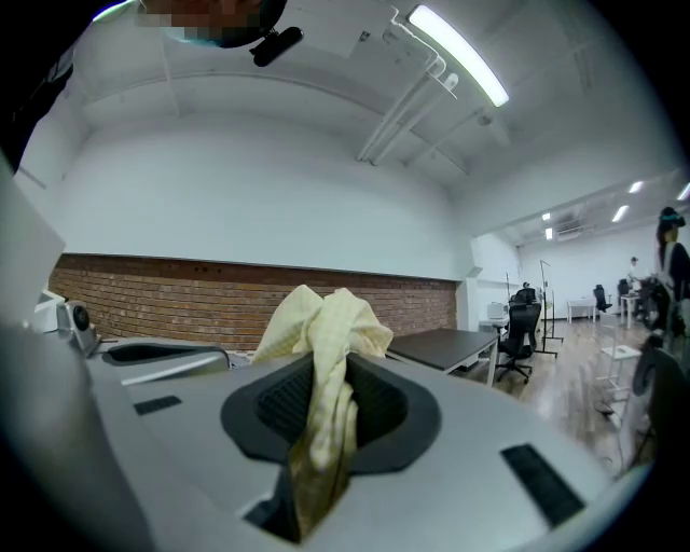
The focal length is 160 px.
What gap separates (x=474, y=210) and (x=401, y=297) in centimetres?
175.0

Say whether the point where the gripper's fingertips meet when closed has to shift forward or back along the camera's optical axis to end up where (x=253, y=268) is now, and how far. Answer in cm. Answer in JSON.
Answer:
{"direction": "forward", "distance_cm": 105.2}

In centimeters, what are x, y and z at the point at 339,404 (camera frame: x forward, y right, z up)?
(9.3, 0.1, -8.4)

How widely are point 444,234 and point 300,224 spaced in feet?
6.27

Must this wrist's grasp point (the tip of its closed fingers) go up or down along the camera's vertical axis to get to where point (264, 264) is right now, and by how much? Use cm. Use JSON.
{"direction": "up", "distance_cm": 15.1}

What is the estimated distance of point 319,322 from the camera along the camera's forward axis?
115mm

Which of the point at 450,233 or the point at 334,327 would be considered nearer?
the point at 334,327

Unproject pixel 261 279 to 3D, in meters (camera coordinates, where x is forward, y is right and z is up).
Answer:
(1.172, -0.571, -0.010)

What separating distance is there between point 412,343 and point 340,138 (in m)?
2.21

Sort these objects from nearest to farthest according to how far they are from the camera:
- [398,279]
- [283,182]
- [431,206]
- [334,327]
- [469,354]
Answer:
1. [334,327]
2. [469,354]
3. [283,182]
4. [398,279]
5. [431,206]

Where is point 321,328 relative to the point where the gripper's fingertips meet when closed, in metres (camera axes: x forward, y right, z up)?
(0.006, -0.004, 0.018)

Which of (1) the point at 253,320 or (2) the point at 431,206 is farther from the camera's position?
(2) the point at 431,206

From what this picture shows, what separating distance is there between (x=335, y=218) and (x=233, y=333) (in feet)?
3.97

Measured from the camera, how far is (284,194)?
1175 millimetres

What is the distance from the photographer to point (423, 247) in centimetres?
172.4

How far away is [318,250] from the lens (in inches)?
48.82

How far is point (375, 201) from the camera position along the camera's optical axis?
60.06 inches

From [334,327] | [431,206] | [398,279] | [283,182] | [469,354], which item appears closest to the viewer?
[334,327]

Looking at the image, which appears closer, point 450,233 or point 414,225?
point 414,225

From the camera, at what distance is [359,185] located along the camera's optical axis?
1.47m

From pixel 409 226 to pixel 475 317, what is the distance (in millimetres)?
1778

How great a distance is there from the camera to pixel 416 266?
1.64m

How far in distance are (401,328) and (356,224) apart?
1153mm

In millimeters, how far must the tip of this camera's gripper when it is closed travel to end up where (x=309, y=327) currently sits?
24

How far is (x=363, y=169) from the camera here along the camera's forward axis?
152.7 centimetres

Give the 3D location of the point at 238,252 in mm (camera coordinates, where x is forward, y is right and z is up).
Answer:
(1015, -671, 176)

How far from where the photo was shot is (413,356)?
1010mm
